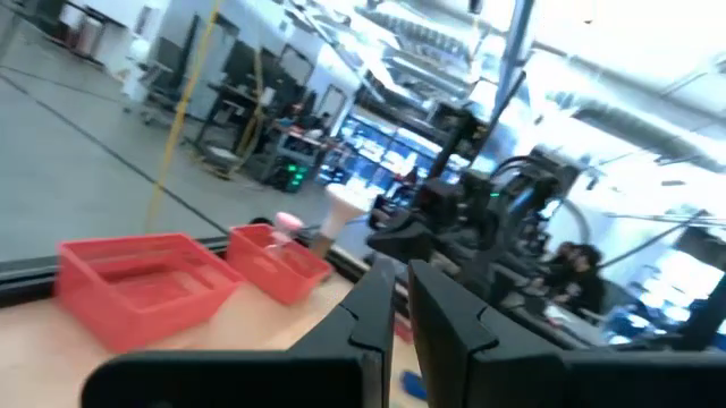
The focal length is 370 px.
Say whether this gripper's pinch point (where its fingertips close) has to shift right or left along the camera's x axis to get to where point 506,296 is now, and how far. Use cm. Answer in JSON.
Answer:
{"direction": "right", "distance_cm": 40.4}

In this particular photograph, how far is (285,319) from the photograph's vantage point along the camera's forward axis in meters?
0.507

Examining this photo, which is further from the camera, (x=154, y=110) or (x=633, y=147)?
(x=154, y=110)

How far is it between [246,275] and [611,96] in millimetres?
4352

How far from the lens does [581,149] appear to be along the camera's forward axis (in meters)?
4.004

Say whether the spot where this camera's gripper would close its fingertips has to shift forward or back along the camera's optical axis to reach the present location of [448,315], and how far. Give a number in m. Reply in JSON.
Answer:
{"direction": "back", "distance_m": 0.038}

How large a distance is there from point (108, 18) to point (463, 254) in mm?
6122

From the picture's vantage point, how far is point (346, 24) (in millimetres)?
4586

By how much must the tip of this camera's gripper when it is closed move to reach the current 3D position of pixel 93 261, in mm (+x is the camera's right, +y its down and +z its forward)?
(-277, 33, 247)

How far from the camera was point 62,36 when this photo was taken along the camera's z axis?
4731mm

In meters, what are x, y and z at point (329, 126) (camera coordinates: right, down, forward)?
(-0.471, -1.063, 4.759)

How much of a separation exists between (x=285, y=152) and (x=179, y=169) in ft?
4.053

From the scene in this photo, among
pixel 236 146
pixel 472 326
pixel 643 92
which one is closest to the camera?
pixel 472 326

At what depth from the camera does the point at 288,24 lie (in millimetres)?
4547

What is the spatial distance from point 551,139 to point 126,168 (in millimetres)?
4215

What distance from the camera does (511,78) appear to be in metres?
3.825

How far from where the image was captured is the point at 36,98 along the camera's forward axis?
11.166 feet

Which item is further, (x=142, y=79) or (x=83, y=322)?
(x=142, y=79)

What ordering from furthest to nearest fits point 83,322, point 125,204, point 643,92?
1. point 643,92
2. point 125,204
3. point 83,322

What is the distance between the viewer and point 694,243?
3.351 metres

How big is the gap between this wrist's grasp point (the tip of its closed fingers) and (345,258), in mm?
732

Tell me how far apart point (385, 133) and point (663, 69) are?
280.8 centimetres

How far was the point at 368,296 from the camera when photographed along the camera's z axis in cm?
8.0

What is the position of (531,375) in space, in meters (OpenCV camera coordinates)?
(0.019, 0.019, 0.042)

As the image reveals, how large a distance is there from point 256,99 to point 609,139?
3925 mm

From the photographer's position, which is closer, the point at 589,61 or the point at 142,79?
the point at 589,61

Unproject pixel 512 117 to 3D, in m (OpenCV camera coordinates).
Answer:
(1.654, -1.032, 4.141)
